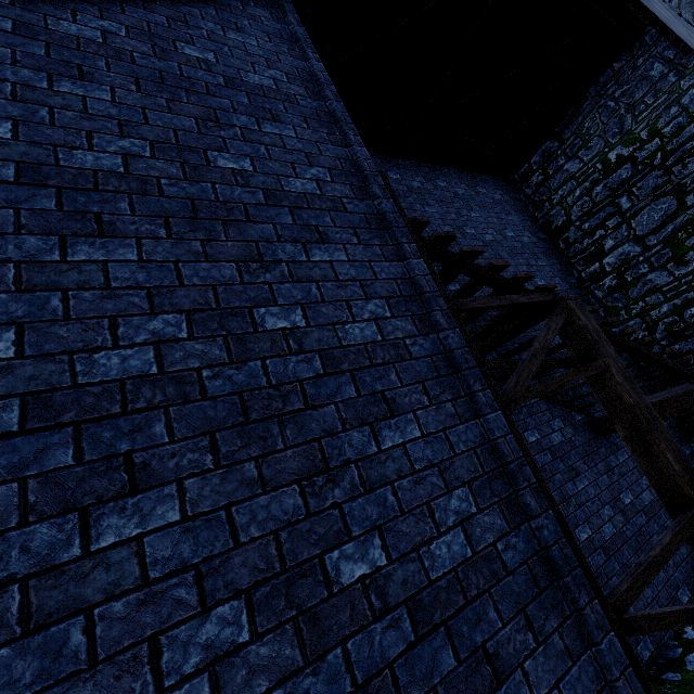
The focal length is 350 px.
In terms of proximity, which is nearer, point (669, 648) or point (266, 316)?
point (266, 316)

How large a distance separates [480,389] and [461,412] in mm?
294

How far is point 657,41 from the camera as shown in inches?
287

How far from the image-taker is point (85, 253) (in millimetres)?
1989

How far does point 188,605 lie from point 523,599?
1.92m

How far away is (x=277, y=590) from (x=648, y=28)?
39.0ft

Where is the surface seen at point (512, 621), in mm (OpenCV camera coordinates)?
(967, 1608, 2029)

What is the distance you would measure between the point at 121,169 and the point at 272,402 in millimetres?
1910

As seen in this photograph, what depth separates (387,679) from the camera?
1.65 m

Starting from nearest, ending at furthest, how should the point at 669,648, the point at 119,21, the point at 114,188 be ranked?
the point at 114,188 < the point at 119,21 < the point at 669,648

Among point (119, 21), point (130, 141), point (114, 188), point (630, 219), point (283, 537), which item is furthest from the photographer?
point (630, 219)

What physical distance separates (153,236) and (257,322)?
2.81 ft

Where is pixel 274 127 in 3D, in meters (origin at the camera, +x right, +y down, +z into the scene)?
(-0.69, -2.09, 3.31)

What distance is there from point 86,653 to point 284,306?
1879 mm

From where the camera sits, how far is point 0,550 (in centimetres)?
132

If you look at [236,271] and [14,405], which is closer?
[14,405]

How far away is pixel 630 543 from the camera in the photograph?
5.52 meters

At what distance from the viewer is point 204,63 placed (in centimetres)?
331

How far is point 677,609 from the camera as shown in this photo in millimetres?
2783

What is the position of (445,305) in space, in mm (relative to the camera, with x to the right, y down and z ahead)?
(864, -368, 3057)

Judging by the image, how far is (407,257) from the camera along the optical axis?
3166 millimetres

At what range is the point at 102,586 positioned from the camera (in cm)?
139

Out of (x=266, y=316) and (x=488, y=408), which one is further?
(x=488, y=408)
